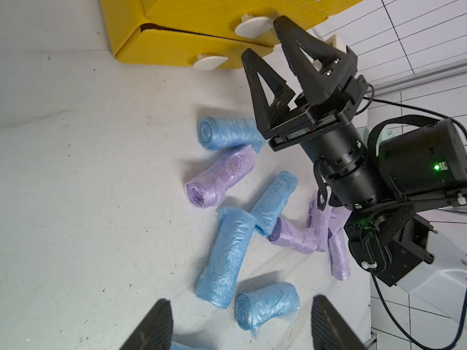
Q1. How far apart sideways are the gripper tips and the light blue crinkly plastic roll seen at (221,273), and in what direction?
A1. 17 millimetres left.

Q2. How far away from the viewer does the light blue crinkly plastic roll seen at (221,273) sit?
1. 288 millimetres 2. 114 millimetres 3. 72 millimetres 4. 181 millimetres
A2. 1. 288 millimetres

